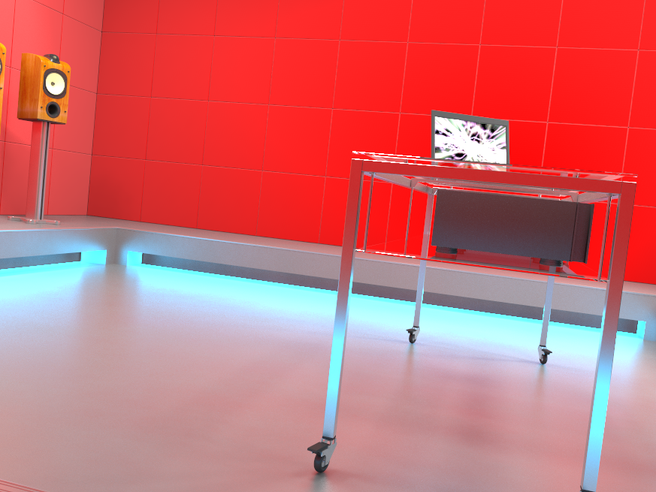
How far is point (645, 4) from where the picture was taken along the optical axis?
4347mm

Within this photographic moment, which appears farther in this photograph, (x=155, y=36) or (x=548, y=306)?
(x=155, y=36)

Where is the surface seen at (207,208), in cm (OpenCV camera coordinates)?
(-95, -29, 518)

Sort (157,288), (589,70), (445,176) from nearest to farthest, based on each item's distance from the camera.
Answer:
(445,176)
(157,288)
(589,70)

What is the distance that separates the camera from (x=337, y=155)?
4896 millimetres

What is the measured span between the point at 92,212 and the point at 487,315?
3.31m

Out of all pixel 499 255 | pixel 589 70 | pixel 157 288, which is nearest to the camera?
pixel 499 255

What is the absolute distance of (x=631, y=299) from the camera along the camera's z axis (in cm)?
370

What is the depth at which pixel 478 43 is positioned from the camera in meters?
4.61

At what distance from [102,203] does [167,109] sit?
3.14ft

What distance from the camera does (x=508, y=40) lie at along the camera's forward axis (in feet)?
15.0

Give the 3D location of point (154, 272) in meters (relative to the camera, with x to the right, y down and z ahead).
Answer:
(-1.13, 0.17, 4.29)

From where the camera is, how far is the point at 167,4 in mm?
5187

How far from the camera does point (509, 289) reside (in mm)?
3858

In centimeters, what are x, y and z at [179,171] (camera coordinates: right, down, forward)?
(-117, -59, 522)

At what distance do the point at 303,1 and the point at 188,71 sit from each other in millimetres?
1043

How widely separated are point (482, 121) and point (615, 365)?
3.98ft

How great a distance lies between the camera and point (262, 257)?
4229 mm

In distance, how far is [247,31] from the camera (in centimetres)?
503

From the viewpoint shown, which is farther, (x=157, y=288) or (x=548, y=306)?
(x=157, y=288)

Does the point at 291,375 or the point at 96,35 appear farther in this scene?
the point at 96,35

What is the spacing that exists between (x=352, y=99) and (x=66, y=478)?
394 centimetres

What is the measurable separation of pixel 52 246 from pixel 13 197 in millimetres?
1005
